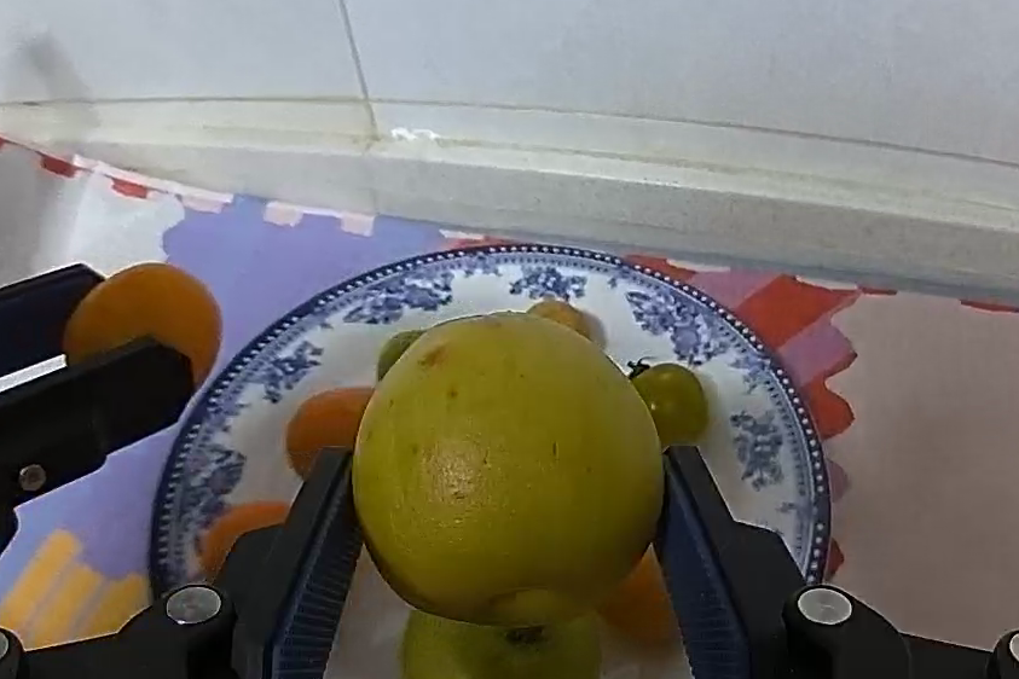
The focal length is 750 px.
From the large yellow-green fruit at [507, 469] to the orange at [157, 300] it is 3.4 inches.
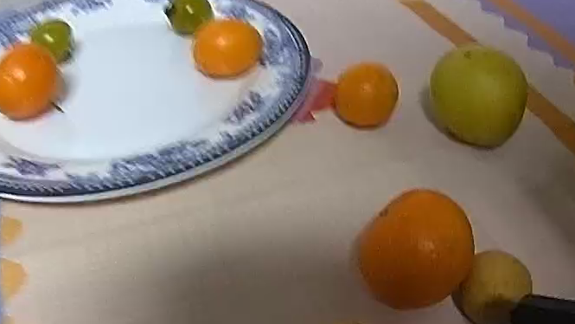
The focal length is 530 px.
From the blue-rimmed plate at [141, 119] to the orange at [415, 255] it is 6.1 inches.
